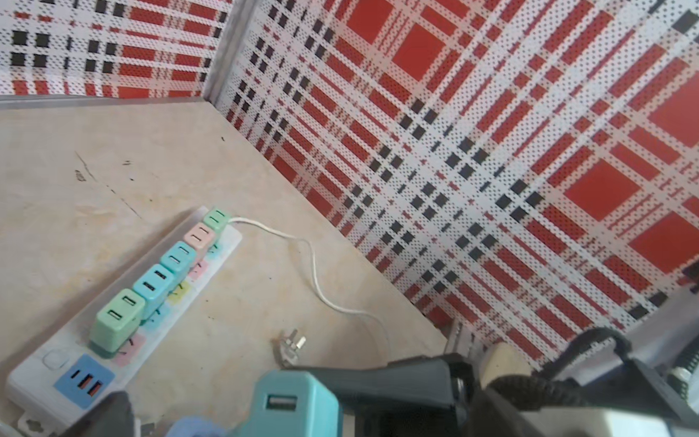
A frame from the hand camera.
The point at (619, 278) is how far from the camera? Report lengths in centimetres. Just the number.
Answer:
64.1
What's the distance to the point at (370, 240) from the camera position? Report lengths in centimetres. Just the number.
Answer:
79.8
Compare the depth of the point at (177, 308) and the point at (428, 22). Which is farther?
Answer:
point at (428, 22)
Can you tell how far the point at (300, 18) is from the camera? Report lengths in centimetres. Just the number.
Answer:
72.2
What distance separates the point at (153, 229) from the camera? Report lengths in centimetres. Just the number.
Answer:
46.5
